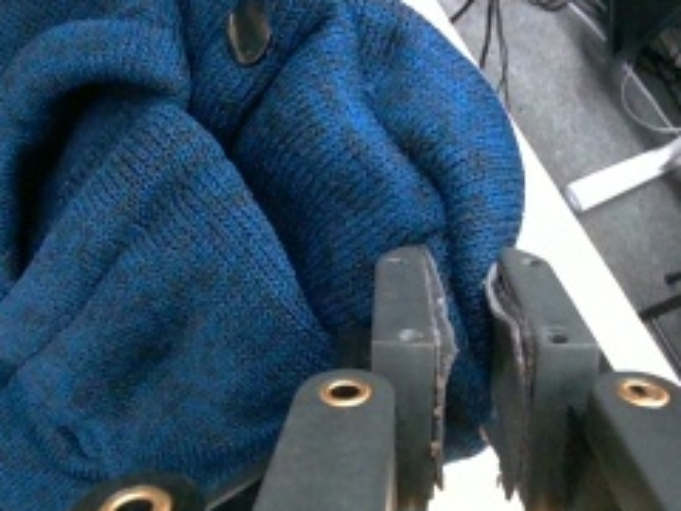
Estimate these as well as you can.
(1) Is the spot at pixel (228, 381) further away from the camera than the spot at pixel (543, 339)? (Y/N)
Solution: Y
(2) how far is the spot at pixel (486, 166) from the spot at pixel (242, 231) in real life
[cm] Round it. Digits only.
Solution: 4
(3) how much further is the spot at pixel (676, 132) than the spot at pixel (486, 166) from the cam
[cm] Round it. Digits only.
Solution: 156
(4) Does the camera see the spot at pixel (242, 231) from a shorter distance than the spot at pixel (583, 100)? (Y/N)
Solution: Y
(5) Is the separation between the spot at pixel (639, 29) and the camera under 360 centimeters? (Y/N)
Solution: Y
